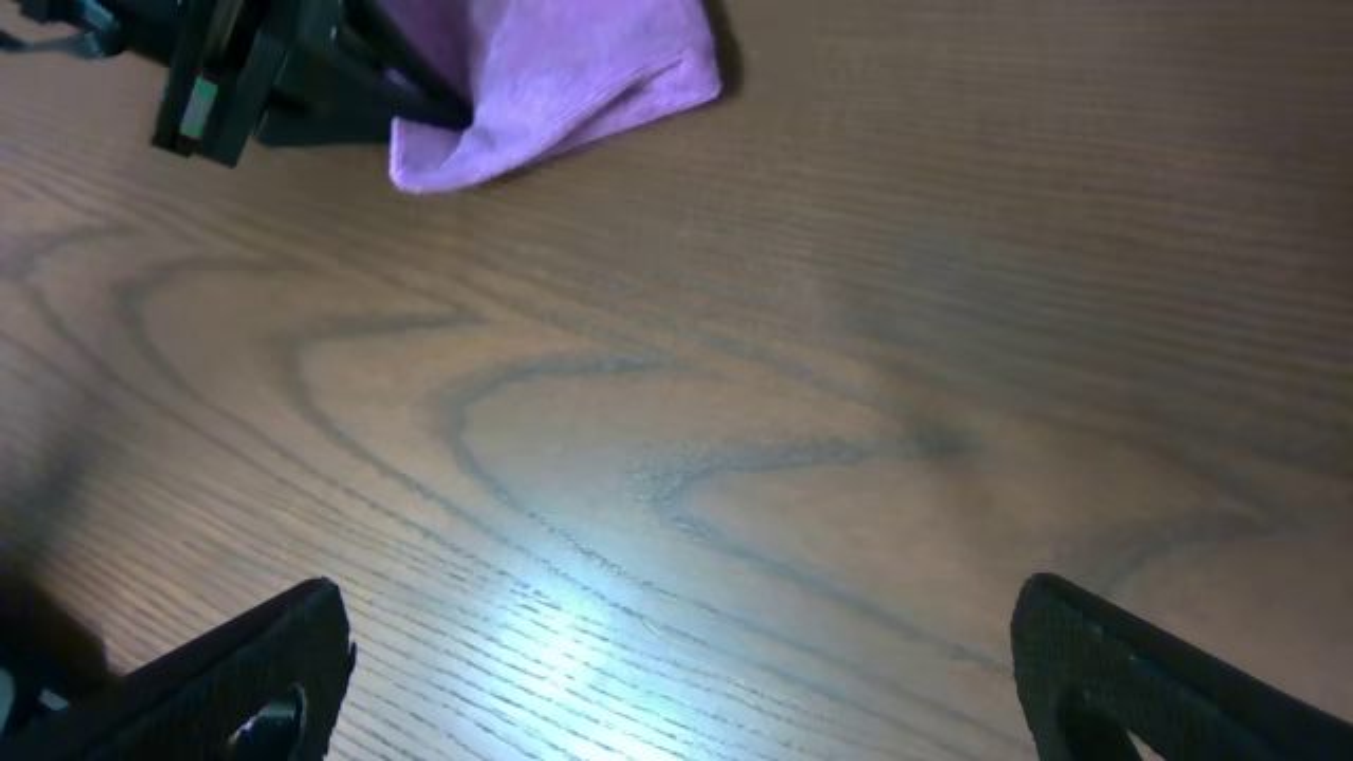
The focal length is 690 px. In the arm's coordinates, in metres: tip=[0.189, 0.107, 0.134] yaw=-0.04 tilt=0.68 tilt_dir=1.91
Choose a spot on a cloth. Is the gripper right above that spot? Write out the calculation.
Cloth: at (576, 70)
Where the gripper would land: (797, 560)
Offset right in the picture ≈ -0.082 m
Offset up in the picture ≈ 0.192 m
Picture right, in the arm's axes = (cos(yaw), sin(yaw)) = (cos(-0.04), sin(-0.04)) = (0.999, -0.040)
Picture up, in the arm's axes = (-sin(yaw), cos(yaw)) = (0.040, 0.999)
Move = offset right × picture right + offset up × picture up = -0.082 × (0.999, -0.040) + 0.192 × (0.040, 0.999) = (-0.074, 0.195) m
Target = tip + move = (0.189, 0.107) + (-0.074, 0.195) = (0.115, 0.302) m
Length of the move = √((-0.074)² + 0.195²) = 0.209 m
Lined up (within 0.02 m)? 0.209 ≥ 0.02, so no
